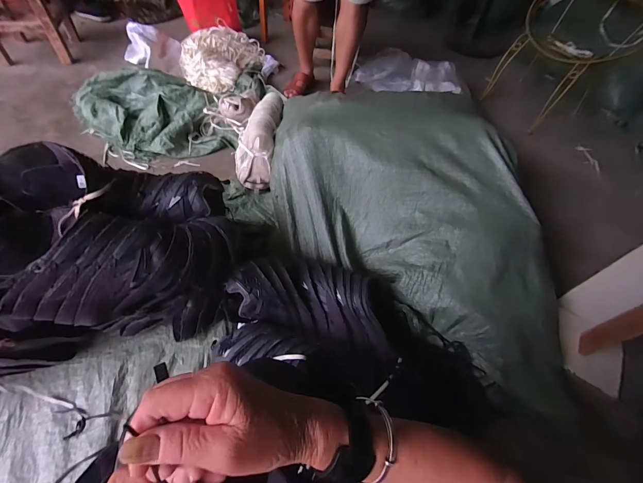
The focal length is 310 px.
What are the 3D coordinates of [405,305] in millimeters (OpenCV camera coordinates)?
(245, 185, 907)

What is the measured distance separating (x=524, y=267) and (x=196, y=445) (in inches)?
38.59

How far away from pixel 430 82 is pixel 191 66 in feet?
3.85

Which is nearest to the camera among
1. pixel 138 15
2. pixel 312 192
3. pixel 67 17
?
pixel 312 192

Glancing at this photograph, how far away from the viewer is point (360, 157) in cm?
95.5

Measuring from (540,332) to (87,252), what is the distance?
3.643ft

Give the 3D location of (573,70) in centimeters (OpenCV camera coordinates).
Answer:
(117.1, -79.5, 145.3)

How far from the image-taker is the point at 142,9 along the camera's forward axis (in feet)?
6.74

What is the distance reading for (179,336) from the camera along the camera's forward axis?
0.80 m

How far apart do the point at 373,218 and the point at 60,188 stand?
816 millimetres

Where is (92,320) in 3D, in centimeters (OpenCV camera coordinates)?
(-42.7, 14.6, 58.2)

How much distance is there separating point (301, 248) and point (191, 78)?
116.6cm

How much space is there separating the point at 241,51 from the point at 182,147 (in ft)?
2.45

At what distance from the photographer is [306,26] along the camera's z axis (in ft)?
4.37

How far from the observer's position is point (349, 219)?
1.01 m

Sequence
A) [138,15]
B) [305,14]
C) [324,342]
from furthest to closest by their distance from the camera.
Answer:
1. [138,15]
2. [305,14]
3. [324,342]

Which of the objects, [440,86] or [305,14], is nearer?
[305,14]

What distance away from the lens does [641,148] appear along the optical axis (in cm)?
172.7

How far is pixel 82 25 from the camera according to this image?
1.87 m

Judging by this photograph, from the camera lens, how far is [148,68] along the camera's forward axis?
4.884 ft

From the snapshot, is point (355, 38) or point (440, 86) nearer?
point (355, 38)

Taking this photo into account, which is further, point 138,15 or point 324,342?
point 138,15

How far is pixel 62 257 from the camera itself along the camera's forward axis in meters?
0.55
